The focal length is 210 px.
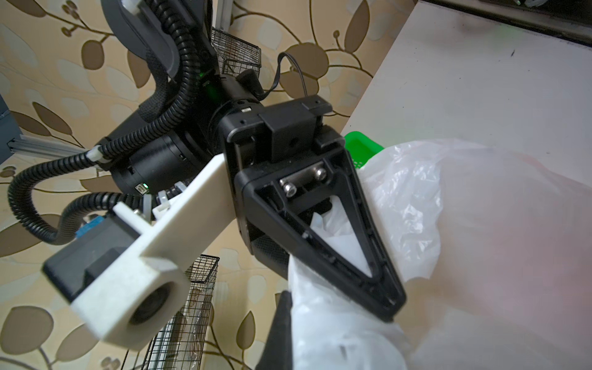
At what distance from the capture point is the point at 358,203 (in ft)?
0.35

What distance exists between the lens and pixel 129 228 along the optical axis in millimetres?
97

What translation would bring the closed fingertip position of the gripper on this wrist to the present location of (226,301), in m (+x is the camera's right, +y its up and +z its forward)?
(-0.196, -0.262, 0.491)

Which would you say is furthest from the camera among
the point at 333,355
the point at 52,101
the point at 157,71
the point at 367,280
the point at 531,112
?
the point at 52,101

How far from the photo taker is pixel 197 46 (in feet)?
0.46

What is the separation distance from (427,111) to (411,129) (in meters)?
0.04

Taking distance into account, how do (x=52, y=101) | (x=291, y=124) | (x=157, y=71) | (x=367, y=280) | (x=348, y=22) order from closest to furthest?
1. (x=367, y=280)
2. (x=291, y=124)
3. (x=157, y=71)
4. (x=348, y=22)
5. (x=52, y=101)

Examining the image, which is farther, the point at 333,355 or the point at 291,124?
the point at 291,124

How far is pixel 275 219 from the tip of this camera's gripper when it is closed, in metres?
0.04

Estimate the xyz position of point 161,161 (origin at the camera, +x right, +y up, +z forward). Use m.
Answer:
(-0.101, 0.016, 0.156)

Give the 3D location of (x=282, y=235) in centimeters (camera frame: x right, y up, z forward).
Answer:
(-0.6, -2.3, 9.8)

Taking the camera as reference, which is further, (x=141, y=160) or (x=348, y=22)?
(x=348, y=22)

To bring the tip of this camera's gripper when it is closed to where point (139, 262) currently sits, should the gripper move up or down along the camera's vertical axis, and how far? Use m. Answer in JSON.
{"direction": "up", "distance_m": 0.018}

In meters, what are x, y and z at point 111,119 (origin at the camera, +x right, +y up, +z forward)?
(-0.562, 0.187, 0.629)

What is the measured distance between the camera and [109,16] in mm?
138

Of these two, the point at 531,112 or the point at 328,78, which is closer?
the point at 531,112

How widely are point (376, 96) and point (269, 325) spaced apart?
0.66 meters

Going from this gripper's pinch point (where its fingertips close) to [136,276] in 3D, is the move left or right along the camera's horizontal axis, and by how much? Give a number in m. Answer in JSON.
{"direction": "left", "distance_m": 0.068}

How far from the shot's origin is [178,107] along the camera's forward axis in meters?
0.14

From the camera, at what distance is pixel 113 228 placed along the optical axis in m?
0.10

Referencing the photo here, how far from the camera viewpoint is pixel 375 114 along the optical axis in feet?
1.74

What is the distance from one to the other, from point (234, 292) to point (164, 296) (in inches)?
23.01

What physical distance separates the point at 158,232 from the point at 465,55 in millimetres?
484

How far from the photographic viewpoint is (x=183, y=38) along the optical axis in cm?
12.7

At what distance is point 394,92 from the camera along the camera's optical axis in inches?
18.94

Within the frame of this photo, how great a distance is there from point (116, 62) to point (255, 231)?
2.233ft

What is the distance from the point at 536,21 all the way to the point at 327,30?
1.316 feet
